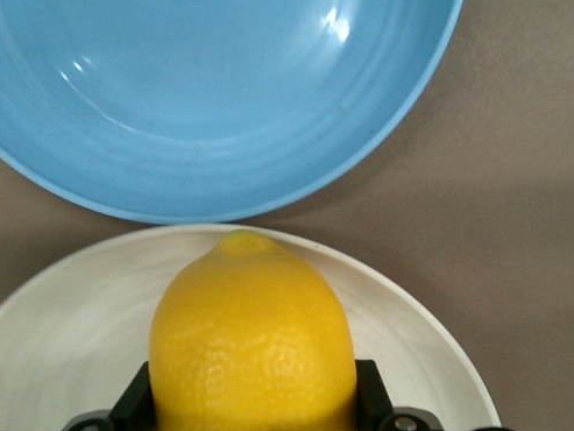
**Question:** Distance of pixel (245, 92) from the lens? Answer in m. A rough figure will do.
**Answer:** 0.17 metres, roughly.

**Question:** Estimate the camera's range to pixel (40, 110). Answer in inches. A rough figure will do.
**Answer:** Roughly 7 inches.

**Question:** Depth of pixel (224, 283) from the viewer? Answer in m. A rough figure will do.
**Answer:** Around 0.13 metres.

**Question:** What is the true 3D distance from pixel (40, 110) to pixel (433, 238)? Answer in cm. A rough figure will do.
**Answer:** It comes to 16 centimetres.

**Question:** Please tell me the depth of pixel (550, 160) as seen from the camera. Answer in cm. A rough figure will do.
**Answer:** The depth is 18 centimetres.

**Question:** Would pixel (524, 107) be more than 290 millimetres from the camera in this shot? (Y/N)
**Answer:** N

